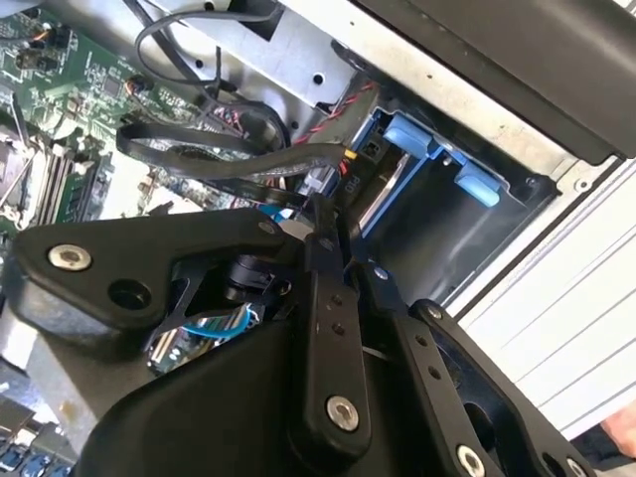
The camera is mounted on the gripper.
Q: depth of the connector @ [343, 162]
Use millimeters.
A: 149mm
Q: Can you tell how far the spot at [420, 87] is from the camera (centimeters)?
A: 12.2cm
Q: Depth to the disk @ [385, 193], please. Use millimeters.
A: 161mm
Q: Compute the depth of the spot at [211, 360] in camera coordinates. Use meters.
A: 0.074m
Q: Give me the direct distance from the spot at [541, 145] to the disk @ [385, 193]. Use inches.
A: 2.3in
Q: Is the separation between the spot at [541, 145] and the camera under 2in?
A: No
